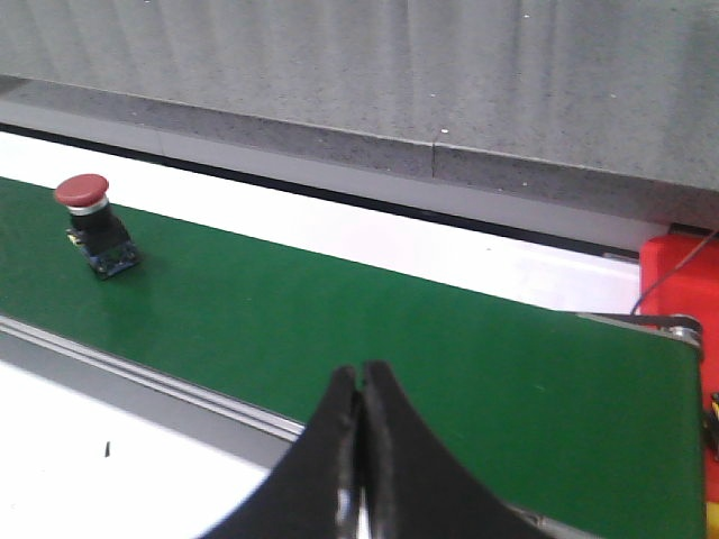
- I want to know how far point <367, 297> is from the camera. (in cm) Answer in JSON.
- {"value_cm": 40.7}
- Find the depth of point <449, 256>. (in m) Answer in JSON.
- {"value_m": 0.548}
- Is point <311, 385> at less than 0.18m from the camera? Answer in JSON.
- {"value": false}
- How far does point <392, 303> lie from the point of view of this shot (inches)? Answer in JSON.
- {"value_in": 15.8}
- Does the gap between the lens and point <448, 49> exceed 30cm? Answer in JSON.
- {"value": true}
